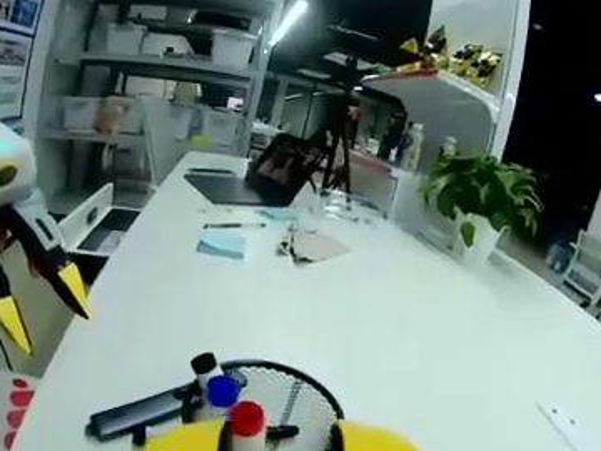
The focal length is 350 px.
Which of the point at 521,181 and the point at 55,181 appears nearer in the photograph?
the point at 521,181

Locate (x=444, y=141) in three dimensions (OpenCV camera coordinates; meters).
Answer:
(0.560, -0.333, 1.262)

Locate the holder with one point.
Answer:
(299, 441)

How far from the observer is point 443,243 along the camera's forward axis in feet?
3.286

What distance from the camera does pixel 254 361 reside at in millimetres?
204

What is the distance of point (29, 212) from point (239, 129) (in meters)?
2.344

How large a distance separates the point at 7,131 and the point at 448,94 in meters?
1.311

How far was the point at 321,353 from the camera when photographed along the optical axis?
38.9cm

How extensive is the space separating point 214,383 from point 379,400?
267 mm

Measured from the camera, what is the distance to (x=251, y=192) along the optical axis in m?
1.057

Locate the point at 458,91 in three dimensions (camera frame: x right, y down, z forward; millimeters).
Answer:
(551, -476, 1080)

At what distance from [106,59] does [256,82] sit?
1093 millimetres

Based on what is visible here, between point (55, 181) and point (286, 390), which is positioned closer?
point (286, 390)

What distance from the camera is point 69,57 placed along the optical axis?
1.984 m

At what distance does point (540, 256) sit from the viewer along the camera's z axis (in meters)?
4.614

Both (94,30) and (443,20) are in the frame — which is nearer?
(443,20)

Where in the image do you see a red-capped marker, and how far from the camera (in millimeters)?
(247, 426), 109 millimeters

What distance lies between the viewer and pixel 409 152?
1206 millimetres

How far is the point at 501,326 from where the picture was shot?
1.873 feet
